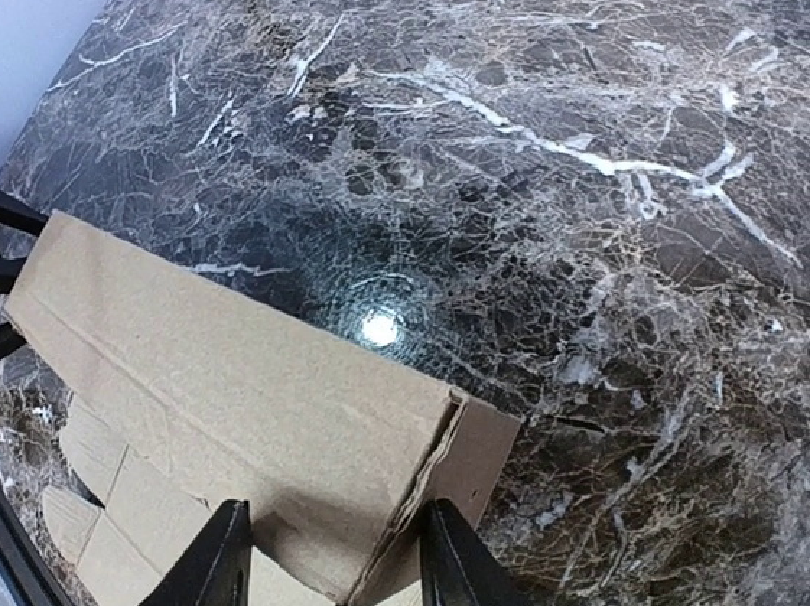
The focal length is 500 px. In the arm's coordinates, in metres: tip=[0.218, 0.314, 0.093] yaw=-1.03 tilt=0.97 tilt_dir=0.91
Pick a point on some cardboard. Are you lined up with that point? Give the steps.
Cardboard: at (249, 404)
Going straight down, the gripper lands at: (337, 523)
Offset right in the image ~ -0.019 m
Offset up in the image ~ 0.027 m
Image right, in the arm's axes = (cos(yaw), sin(yaw)) = (cos(-1.03), sin(-1.03)) = (0.515, -0.857)
Image up, in the arm's axes = (-sin(yaw), cos(yaw)) = (0.857, 0.515)
Move = offset right * image right + offset up * image up = -0.019 * (0.515, -0.857) + 0.027 * (0.857, 0.515) = (0.013, 0.030) m
New position = tip + move = (0.218, 0.314) + (0.013, 0.030) = (0.231, 0.344) m
Length of the move = sqrt(0.013**2 + 0.030**2) = 0.033 m
Lined up (within 0.02 m)? 0.033 >= 0.02, so no
